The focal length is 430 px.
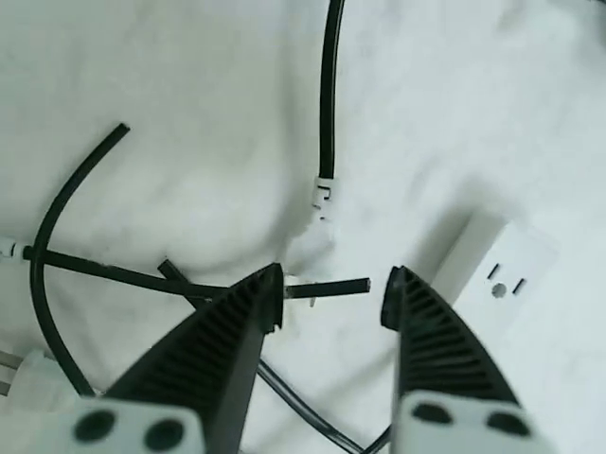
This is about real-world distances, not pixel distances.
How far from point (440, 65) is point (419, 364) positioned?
11.7 centimetres

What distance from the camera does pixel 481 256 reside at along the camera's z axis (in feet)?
0.520

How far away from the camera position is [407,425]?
0.072 m

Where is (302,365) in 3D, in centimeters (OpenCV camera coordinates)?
(0.2, 6.1, 18.2)

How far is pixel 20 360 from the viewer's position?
172 mm

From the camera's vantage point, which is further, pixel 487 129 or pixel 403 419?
pixel 487 129

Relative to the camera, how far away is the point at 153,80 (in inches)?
6.30

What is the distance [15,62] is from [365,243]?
147 mm

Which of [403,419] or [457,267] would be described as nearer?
[403,419]

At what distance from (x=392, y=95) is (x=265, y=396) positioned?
0.438 feet

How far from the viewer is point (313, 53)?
6.26 inches

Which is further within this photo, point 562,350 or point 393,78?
point 562,350

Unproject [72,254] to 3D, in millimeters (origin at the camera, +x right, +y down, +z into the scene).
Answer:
(-87, 13, 168)

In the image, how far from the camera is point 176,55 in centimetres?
15.9

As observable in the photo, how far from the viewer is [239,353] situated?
3.85 inches

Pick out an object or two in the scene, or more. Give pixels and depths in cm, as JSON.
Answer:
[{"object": "loose plug", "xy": [322, 202], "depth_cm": 17.0}, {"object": "empty outlet", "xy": [497, 266], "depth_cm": 15.8}]

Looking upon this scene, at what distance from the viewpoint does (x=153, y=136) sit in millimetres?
163

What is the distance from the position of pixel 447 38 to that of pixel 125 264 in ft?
0.491
